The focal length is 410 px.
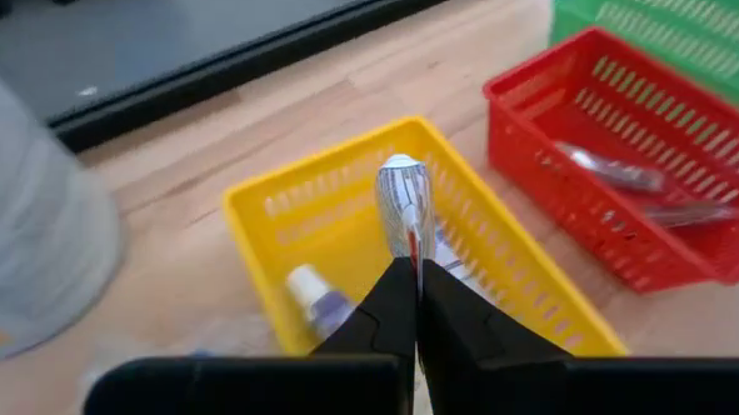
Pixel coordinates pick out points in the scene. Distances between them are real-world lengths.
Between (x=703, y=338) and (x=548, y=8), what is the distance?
304mm

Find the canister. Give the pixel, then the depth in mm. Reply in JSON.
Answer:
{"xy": [31, 219], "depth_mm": 168}

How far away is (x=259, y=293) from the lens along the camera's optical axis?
0.522ft

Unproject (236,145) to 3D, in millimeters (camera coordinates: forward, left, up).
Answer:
(273, 89, 41)

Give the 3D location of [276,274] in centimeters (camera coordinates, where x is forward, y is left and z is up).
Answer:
(20.4, 4.6, -3.4)

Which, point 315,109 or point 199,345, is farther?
point 315,109

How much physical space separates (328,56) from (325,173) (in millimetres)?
157

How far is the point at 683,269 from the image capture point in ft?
0.591

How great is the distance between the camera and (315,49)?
0.331 m

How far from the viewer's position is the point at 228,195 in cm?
18.2

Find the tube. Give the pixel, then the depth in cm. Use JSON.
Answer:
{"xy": [404, 206], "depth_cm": 11.7}

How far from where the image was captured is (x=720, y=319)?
0.217 metres

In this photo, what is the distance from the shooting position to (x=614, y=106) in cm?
27.5

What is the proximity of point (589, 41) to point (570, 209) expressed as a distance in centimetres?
12.3

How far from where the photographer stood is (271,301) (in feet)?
0.518

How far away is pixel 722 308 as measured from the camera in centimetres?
22.1

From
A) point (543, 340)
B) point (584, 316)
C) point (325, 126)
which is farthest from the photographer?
point (325, 126)

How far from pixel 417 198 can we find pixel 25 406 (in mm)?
208

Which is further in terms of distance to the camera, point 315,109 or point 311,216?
point 315,109
